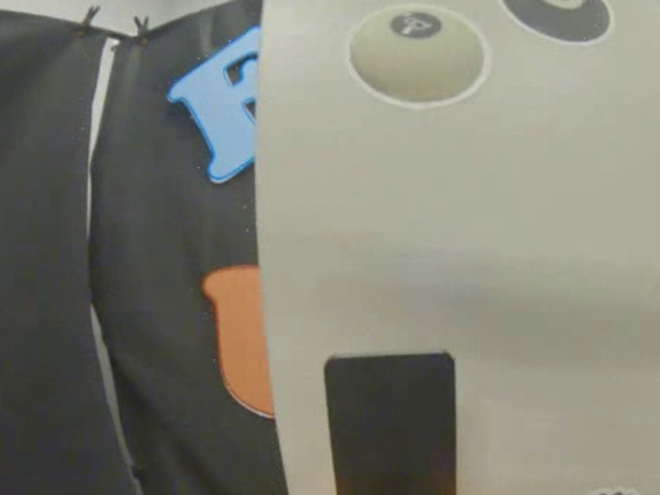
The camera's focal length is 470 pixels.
Which is farther away in this picture, point [552, 303] or point [238, 245]?
Answer:
Point [238, 245]
what is distance between the shoe cabinet door near [588, 281] and point [604, 20]
Answer:
0.122 meters
Is the distance from the camera to point [240, 481] smaller than the distance from the camera to point [604, 20]? Answer yes or no.
Answer:
No
What's the range from the camera to the shoe cabinet door near [588, 281]?
Answer:
0.135 meters
How far from point [446, 243] is point [238, 245]?
Answer:
0.732 meters
